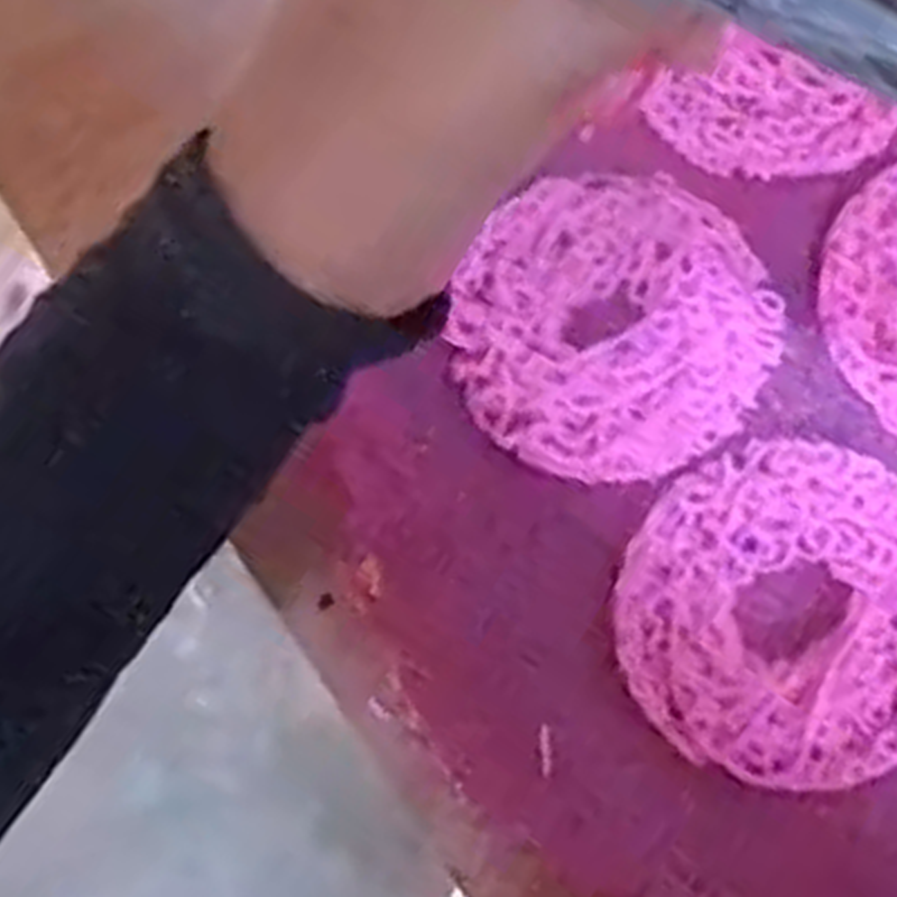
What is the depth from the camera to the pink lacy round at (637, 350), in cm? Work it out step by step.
Edge pixels: (444, 330), (787, 330)
Real size across the line of sight ≈ 8.4 cm
Size in the image = 787 - 444 = 343 px
Focal length ≈ 1540 px
Distance from the camera = focal length · real size / size in the image = 1540 · 8.4 / 343 = 37.7 cm
